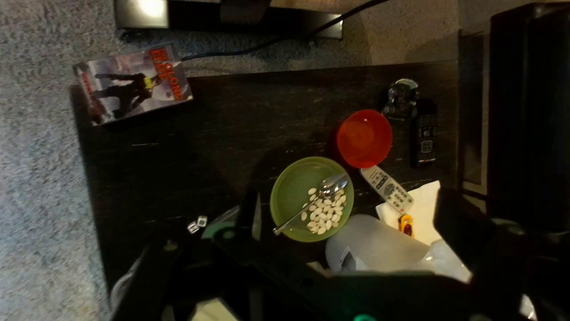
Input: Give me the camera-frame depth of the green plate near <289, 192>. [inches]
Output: Roughly 26.8in.
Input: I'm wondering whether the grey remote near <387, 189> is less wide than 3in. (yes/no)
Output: Yes.
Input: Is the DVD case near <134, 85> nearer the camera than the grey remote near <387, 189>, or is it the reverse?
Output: The DVD case.
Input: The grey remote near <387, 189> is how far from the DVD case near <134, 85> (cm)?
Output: Roughly 55.2cm.
